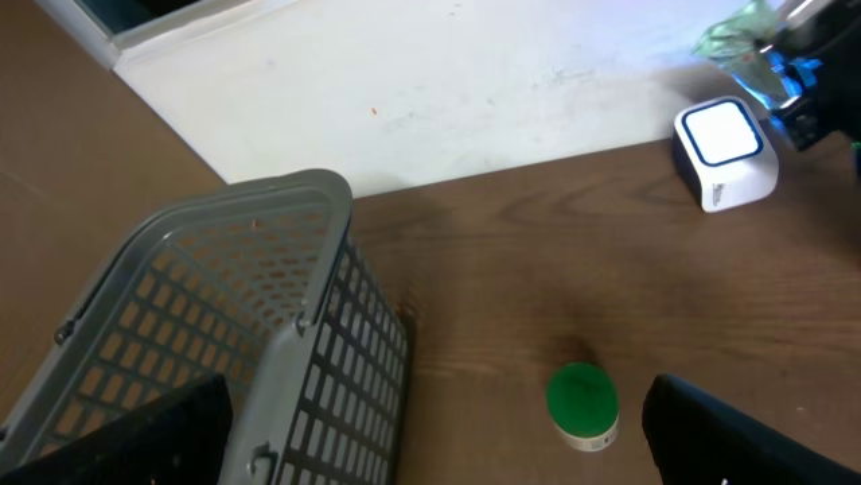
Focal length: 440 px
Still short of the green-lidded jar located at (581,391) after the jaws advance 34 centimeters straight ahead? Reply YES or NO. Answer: NO.
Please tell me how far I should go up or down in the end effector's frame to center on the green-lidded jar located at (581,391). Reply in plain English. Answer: The gripper's vertical error to the green-lidded jar located at (581,391), expressed in its own frame, is 23.8 centimeters down.
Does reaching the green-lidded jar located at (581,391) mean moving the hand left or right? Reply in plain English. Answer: Relative to the end effector, the green-lidded jar located at (581,391) falls on the right.
